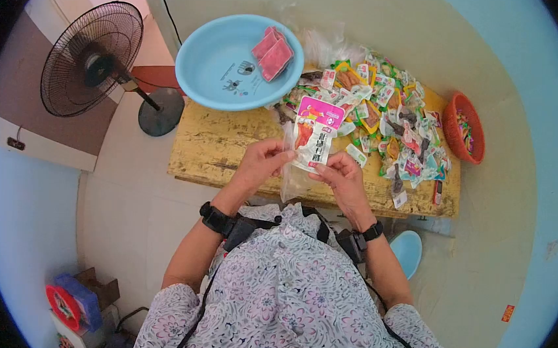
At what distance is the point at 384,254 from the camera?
33.5 cm

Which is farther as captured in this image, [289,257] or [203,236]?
[203,236]

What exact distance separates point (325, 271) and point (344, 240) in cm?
10.2

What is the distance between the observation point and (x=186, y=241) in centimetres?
31.5

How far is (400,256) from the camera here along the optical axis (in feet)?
3.553

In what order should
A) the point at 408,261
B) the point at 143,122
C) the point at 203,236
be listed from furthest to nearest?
the point at 143,122 → the point at 408,261 → the point at 203,236

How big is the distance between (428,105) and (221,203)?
1027 mm

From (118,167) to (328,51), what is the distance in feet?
6.277

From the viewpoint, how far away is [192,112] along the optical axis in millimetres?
585

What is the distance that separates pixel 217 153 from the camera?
576 millimetres

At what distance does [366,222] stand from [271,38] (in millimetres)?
586

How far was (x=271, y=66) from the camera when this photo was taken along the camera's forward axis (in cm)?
57.6

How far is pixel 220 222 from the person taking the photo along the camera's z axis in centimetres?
33.1

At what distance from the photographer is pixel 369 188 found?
2.116 feet

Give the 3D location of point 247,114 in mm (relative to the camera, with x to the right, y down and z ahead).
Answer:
(-97, -183, 602)

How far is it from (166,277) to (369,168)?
0.667 meters

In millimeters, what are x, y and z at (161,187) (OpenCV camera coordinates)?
(-1057, 124, 1600)

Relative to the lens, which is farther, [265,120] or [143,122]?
[143,122]

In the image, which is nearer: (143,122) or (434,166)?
(434,166)

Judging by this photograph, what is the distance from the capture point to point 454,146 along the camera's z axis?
68.7 cm

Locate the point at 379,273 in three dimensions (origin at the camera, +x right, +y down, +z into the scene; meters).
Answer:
(0.197, 0.199, 0.329)

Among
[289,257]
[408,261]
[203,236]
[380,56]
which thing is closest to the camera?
[289,257]

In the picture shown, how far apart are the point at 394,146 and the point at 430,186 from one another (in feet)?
0.958
